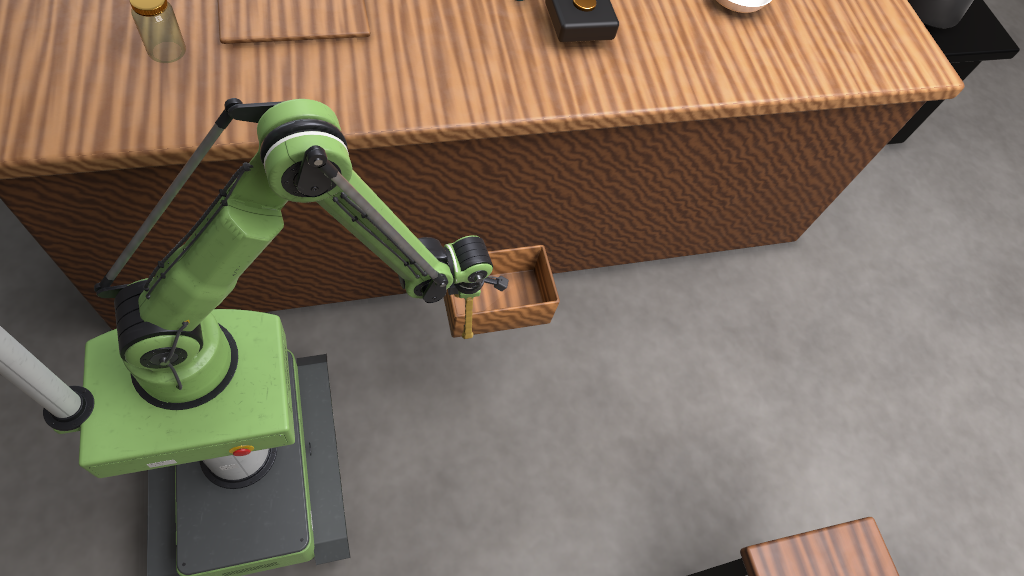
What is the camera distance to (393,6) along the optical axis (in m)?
1.835

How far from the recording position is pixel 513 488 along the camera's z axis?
216.8 centimetres

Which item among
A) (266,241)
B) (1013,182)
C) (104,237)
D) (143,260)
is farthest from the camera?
(1013,182)

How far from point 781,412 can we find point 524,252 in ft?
3.847

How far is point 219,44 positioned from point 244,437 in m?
0.957

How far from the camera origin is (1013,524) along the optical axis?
235.0cm

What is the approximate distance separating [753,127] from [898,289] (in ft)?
3.971

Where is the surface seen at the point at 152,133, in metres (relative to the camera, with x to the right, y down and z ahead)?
(-0.793, -0.341, 1.539)

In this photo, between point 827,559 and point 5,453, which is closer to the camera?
point 827,559

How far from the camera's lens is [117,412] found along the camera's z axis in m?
1.352

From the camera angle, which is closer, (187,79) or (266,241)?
(266,241)

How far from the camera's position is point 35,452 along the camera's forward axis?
2021 millimetres

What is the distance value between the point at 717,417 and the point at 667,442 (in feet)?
0.690

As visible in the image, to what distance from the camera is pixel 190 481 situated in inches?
71.58

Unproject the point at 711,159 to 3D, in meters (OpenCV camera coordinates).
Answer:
(0.603, -0.388, 2.108)

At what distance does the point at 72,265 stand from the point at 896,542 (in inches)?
102.60

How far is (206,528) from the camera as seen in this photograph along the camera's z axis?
1.769 m

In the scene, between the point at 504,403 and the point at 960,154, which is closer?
the point at 504,403

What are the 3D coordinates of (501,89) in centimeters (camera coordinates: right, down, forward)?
(-2.6, -49.8, 175.0)

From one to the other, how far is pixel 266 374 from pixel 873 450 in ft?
6.694

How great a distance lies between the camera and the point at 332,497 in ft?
6.339

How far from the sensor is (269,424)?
138.2cm

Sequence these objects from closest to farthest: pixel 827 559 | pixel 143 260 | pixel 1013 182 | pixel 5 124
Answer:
pixel 5 124 → pixel 827 559 → pixel 143 260 → pixel 1013 182
